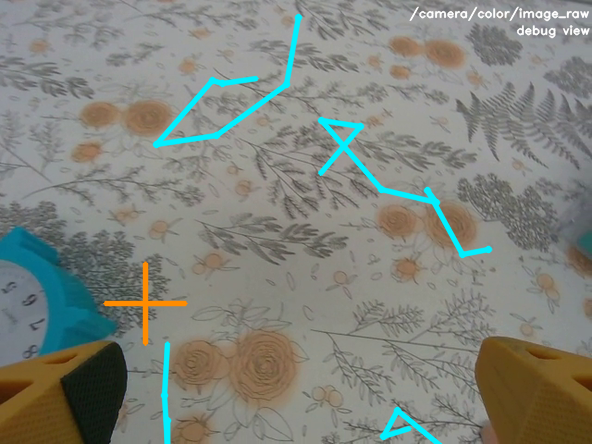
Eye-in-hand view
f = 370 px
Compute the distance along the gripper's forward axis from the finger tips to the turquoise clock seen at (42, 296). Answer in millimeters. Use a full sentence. For the fingertips to be even with the turquoise clock seen at (42, 296), the arm must advance 102 mm.
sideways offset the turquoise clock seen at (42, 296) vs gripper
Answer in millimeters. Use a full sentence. The off-center distance of the turquoise clock seen at (42, 296) from the gripper centerline is 151 mm to the left.
